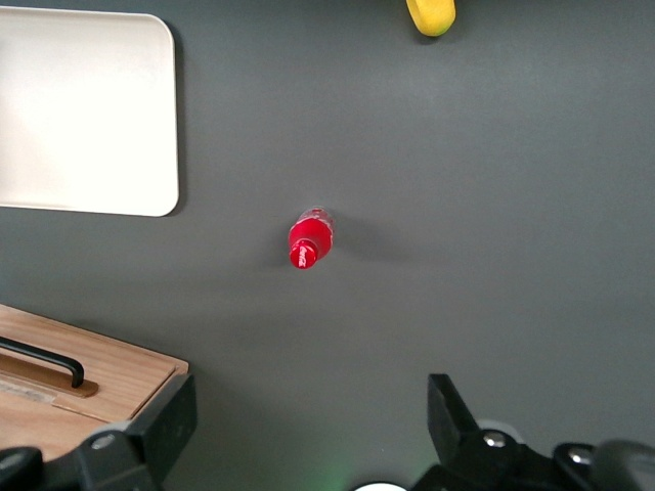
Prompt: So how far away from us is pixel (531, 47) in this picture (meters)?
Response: 0.508m

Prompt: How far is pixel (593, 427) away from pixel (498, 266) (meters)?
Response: 0.320m

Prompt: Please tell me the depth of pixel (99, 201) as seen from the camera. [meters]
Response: 0.573m

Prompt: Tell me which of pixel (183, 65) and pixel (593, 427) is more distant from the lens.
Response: Pixel (593, 427)

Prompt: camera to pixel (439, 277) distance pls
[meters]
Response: 0.581m

